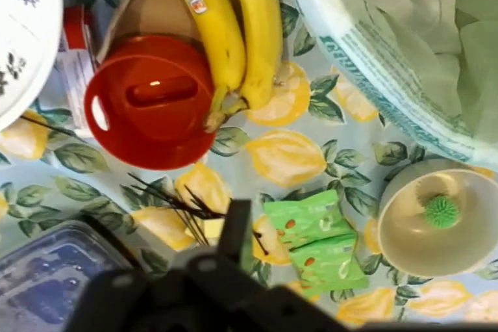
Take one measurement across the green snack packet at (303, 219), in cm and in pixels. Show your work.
True span ≈ 8.1 cm
Edge pixels: (274, 227), (340, 210)
Span in the image = √((340 − 274)² + (227 − 210)²) = 68 px
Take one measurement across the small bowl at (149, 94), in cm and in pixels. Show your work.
True span ≈ 12.8 cm
Edge pixels: (146, 36), (151, 169)
Span in the image = √((151 − 146)² + (169 − 36)²) = 133 px
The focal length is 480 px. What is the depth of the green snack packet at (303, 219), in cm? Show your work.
Distance from the camera = focal length × true span / span in the image = 480 × 8.1 / 68 = 57.2 cm
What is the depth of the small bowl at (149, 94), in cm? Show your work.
Distance from the camera = focal length × true span / span in the image = 480 × 12.8 / 133 = 46.2 cm
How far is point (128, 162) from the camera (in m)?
0.462
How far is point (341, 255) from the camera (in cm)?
58.9
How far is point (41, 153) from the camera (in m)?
0.511
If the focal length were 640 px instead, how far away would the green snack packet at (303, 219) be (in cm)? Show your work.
Distance from the camera = focal length × true span / span in the image = 640 × 8.1 / 68 = 76.2 cm
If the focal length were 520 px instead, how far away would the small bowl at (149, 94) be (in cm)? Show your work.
Distance from the camera = focal length × true span / span in the image = 520 × 12.8 / 133 = 50.0 cm
